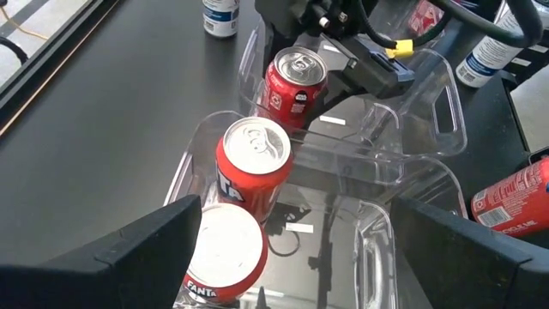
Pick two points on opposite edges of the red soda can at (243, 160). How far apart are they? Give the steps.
Actual span ≈ 6.2 cm
Edges: (217, 147), (284, 180)
Span in pixels = √((284 − 217)² + (180 − 147)²) = 75 px
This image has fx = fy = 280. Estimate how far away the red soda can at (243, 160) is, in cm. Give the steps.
Distance from the camera = focal length × actual span ÷ span in pixels = 280 × 6.2 ÷ 75 = 23.1 cm
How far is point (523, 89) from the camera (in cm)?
54.4
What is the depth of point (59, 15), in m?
1.56
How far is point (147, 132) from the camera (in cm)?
35.9
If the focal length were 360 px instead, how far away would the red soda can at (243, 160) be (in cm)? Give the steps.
Distance from the camera = focal length × actual span ÷ span in pixels = 360 × 6.2 ÷ 75 = 29.8 cm
